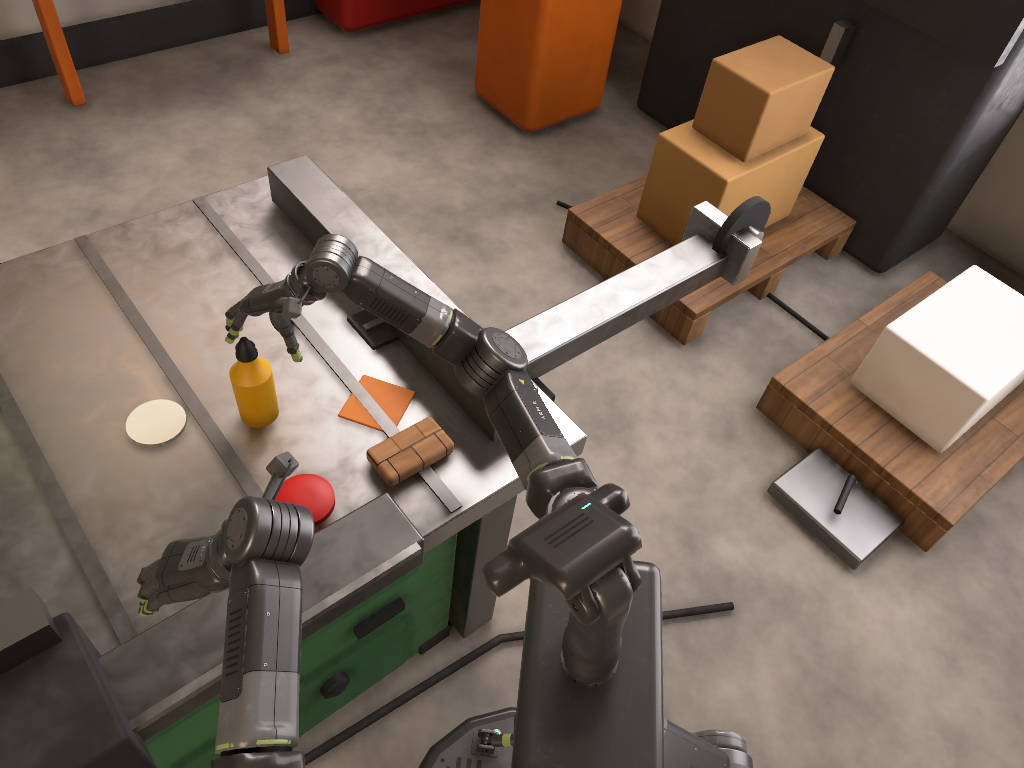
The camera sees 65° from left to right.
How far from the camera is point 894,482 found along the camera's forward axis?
2471 mm

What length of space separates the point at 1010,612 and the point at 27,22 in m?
4.430

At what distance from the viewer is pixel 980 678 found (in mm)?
2245

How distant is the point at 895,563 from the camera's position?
246.0 centimetres

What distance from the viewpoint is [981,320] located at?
2.552 meters

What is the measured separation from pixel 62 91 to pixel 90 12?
1.293 ft

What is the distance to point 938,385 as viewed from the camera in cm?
243.4

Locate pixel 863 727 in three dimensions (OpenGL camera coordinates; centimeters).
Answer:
(93.4, -91.3, -212.1)

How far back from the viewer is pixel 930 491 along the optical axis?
2.440m

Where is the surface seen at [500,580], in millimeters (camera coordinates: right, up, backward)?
(-12, -196, -798)

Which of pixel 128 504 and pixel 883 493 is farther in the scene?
pixel 883 493

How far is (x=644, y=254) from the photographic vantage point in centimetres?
302.8

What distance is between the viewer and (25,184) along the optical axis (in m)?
3.171

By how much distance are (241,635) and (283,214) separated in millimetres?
1276

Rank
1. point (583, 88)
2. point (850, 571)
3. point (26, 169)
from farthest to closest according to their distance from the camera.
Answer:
point (583, 88) → point (26, 169) → point (850, 571)

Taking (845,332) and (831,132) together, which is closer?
(845,332)

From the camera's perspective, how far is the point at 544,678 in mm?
930

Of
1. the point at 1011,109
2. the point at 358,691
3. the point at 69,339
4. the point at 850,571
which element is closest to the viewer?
the point at 69,339

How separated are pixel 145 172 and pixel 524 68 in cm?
167.4

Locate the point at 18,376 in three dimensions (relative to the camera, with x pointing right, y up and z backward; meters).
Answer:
(-0.899, 0.014, -1.454)

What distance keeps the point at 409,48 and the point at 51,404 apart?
3304 mm

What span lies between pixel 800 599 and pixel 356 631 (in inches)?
53.03

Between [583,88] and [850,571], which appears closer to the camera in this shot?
[850,571]
